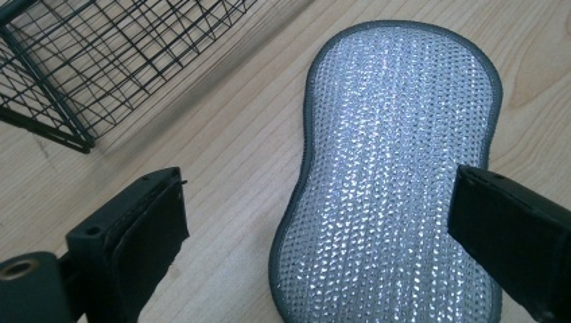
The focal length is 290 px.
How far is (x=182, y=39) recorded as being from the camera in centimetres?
19.4

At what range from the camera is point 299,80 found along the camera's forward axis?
178 millimetres

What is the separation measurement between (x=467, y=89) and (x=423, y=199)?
6.6 centimetres

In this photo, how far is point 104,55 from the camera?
0.650 ft

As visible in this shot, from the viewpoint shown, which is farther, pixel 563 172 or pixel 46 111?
pixel 46 111

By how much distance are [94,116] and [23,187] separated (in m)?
0.062

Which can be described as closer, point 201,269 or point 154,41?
point 201,269

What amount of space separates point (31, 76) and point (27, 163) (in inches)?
2.48

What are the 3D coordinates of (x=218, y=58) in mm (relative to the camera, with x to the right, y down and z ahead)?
(-44, -67, 190)

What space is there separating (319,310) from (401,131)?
0.097 meters

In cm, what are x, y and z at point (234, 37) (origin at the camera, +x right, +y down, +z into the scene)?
(-3.4, -8.3, 19.3)

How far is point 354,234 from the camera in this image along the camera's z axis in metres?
0.139

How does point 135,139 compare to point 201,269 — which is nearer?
point 201,269

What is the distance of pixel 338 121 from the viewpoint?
0.158m

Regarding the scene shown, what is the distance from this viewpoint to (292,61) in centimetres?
18.2

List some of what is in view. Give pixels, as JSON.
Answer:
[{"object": "empty black wire basket", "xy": [101, 61]}]

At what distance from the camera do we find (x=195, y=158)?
173mm

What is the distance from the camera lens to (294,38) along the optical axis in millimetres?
186
